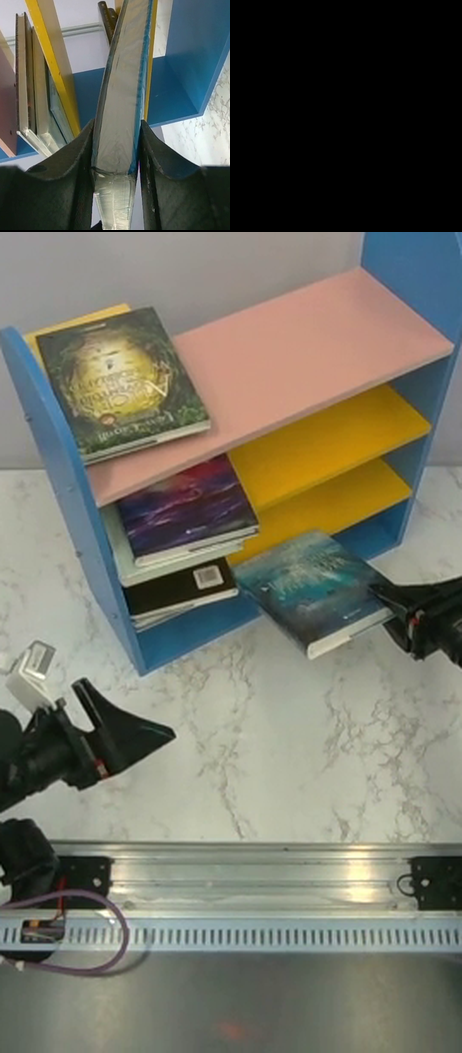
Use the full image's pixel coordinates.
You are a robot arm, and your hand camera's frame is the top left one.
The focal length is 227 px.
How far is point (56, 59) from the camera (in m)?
0.30
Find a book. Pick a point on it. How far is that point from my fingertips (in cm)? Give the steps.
Where the fingertips would meet: pixel (117, 123), depth ≈ 14.9 cm
Book: pixel (124, 97), depth ≈ 12.4 cm
Ahead = object depth - fingertip depth = 12.4 - 14.9 = -2.5 cm
Right of the fingertips ≈ 0.4 cm
Down from the fingertips ≈ -1.7 cm
Total distance = √(ahead² + right² + down²) = √((-2.5)² + 0.4² + (-1.7)²) = 3.0 cm
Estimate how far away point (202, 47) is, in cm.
42.1
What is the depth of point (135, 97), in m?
0.12
